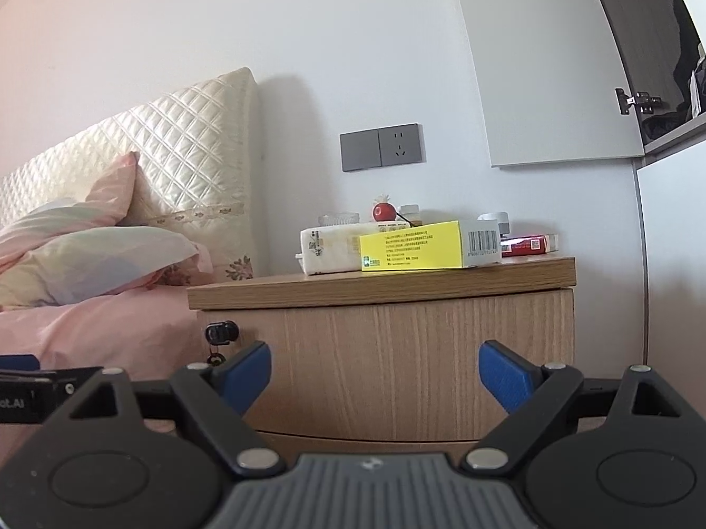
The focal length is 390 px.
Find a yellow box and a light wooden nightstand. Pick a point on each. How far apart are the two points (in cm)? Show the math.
Yellow box: pixel (450, 243), depth ~ 32.2 cm
Light wooden nightstand: pixel (377, 355), depth ~ 35.8 cm
Offset across the image ~ 12.0 cm
Depth offset = 35.8 - 32.2 = 3.6 cm
Straight-line distance = sqrt(offset across the image**2 + depth offset**2) = sqrt(12.0**2 + 3.6**2) = 12.5 cm
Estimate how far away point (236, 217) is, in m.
0.76
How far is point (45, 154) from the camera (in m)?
0.93
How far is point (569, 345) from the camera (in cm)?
31.1
